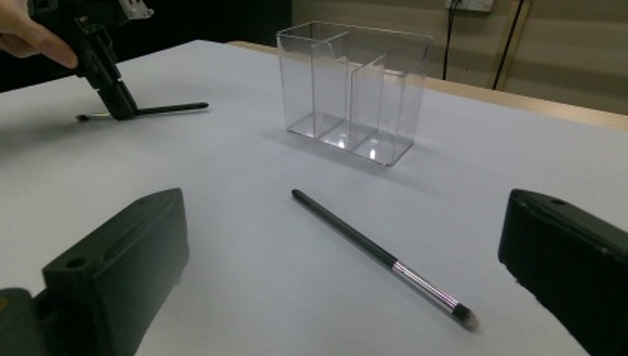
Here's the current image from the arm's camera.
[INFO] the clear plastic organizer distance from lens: 10.5 inches
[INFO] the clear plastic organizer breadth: 5.2 inches
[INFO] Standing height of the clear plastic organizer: 3.8 inches
